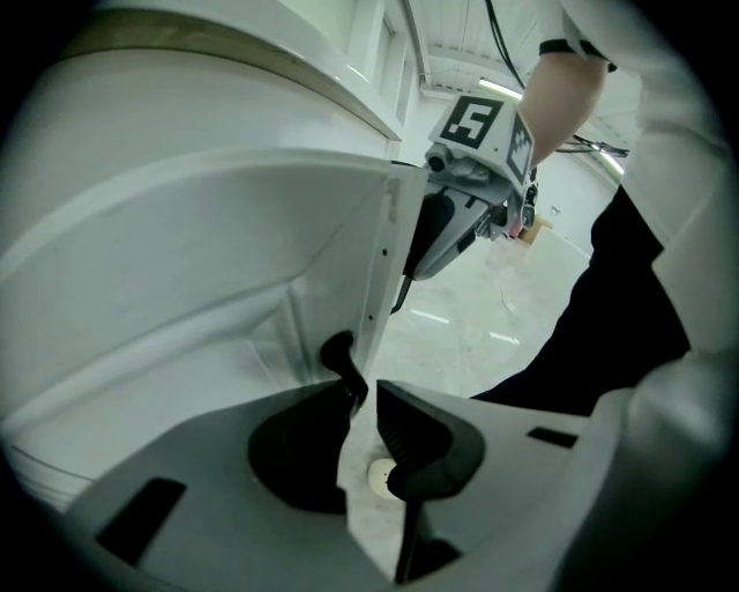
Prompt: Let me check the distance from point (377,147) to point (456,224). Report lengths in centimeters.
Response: 46.4

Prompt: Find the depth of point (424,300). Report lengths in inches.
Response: 40.0

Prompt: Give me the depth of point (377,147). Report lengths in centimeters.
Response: 41.8

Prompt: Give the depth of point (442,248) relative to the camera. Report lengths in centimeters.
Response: 14.8

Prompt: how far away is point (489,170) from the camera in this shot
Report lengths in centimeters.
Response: 11.6

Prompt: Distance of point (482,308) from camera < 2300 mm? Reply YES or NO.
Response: YES

